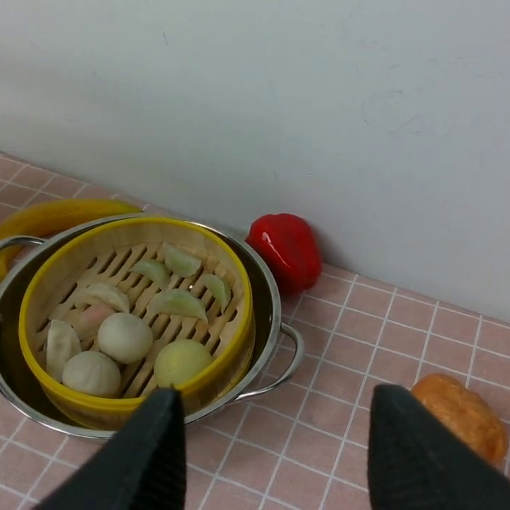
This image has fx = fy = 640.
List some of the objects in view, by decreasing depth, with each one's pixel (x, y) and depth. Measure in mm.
- red bell pepper: [287, 244]; 700 mm
- bamboo steamer basket: [106, 253]; 691 mm
- pale green dumpling: [179, 262]; 670 mm
- pale green dumpling: [155, 270]; 666 mm
- pale green dumpling: [216, 285]; 650 mm
- white dumpling: [93, 293]; 641 mm
- pale green dumpling: [173, 302]; 625 mm
- white dumpling: [63, 343]; 578 mm
- brown bread roll: [460, 409]; 561 mm
- white dumpling: [90, 372]; 552 mm

